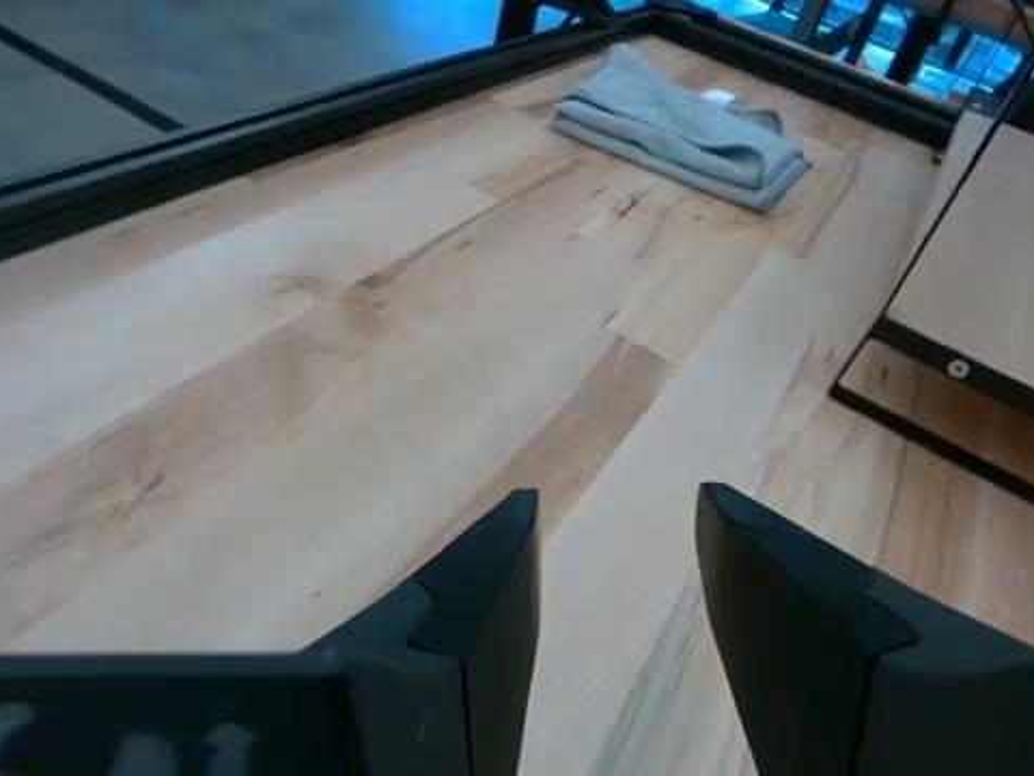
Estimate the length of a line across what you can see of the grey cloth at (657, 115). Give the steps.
True span ≈ 16.4 cm
Edge pixels: (581, 83), (797, 176)
Span in the image = √((797 − 581)² + (176 − 83)²) = 235 px
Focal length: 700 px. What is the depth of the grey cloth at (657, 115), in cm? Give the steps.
Distance from the camera = focal length × true span ÷ span in the image = 700 × 16.4 ÷ 235 = 48.9 cm
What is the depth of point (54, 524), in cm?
19.0
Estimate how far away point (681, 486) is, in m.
0.252
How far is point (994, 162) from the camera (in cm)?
47.4
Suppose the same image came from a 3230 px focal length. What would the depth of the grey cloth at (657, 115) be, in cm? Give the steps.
Distance from the camera = focal length × true span ÷ span in the image = 3230 × 16.4 ÷ 235 = 225.4 cm
